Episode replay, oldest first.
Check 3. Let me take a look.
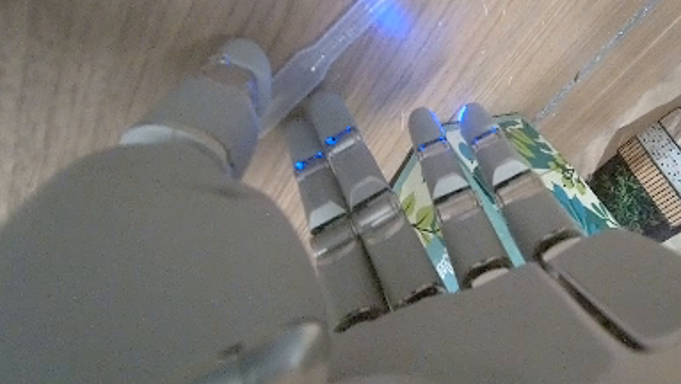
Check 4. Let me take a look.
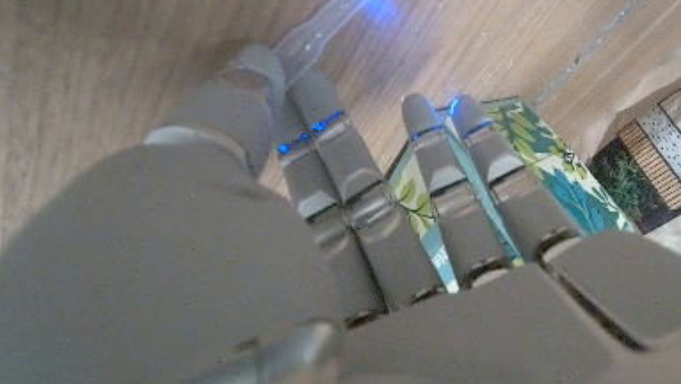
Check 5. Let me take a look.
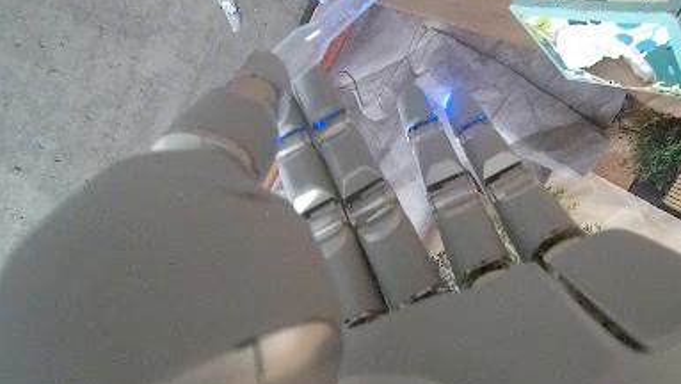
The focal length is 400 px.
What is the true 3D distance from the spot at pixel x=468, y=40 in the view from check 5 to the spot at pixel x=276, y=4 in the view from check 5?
They're about 510 millimeters apart.

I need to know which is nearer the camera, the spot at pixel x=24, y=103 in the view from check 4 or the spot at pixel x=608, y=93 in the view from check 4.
The spot at pixel x=24, y=103 in the view from check 4 is nearer.

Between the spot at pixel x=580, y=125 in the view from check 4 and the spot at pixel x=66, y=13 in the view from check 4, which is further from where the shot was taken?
The spot at pixel x=580, y=125 in the view from check 4.

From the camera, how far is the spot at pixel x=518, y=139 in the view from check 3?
The depth is 265 millimeters.

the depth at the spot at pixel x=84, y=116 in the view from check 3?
Its depth is about 136 millimeters.

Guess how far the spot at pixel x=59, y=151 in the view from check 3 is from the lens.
It's 143 millimeters away.

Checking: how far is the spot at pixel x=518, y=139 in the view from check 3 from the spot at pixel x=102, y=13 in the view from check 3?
Approximately 238 millimeters.

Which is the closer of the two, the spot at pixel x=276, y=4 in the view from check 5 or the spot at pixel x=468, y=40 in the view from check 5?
Looks like the spot at pixel x=468, y=40 in the view from check 5.

